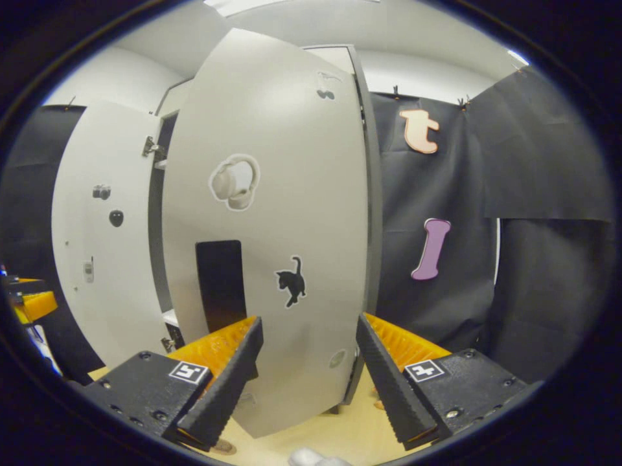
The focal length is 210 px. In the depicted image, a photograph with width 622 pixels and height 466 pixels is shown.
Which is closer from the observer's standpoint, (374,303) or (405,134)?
(374,303)

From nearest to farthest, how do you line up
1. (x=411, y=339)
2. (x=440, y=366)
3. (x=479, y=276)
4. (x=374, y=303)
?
(x=440, y=366) < (x=411, y=339) < (x=374, y=303) < (x=479, y=276)

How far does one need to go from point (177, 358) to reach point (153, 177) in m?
0.506

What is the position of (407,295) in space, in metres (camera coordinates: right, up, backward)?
(0.427, -0.310, -0.811)

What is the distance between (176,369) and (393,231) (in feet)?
2.819

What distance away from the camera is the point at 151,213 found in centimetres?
40.1

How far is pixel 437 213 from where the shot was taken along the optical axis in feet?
2.558

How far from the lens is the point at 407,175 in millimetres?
796

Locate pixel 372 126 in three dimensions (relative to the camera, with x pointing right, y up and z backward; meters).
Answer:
(0.099, 0.192, -0.280)

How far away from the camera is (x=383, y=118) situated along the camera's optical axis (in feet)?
2.623

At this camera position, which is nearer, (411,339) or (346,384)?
(411,339)

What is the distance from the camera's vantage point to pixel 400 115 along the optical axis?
2.561ft

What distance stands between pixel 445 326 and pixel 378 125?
3.736 feet

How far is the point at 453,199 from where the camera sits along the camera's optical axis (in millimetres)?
762

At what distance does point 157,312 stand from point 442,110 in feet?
4.914

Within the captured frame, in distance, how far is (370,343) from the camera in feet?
0.363

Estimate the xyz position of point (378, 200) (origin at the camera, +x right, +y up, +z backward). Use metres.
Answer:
(0.097, 0.053, -0.286)

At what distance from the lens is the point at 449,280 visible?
0.772m

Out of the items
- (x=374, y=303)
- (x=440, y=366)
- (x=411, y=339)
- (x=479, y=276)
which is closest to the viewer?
(x=440, y=366)

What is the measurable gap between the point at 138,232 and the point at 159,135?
11.16 inches

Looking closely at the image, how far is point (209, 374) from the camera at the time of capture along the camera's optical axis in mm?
64

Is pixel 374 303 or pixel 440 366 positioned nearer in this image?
pixel 440 366

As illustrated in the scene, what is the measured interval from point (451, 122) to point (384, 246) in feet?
2.733
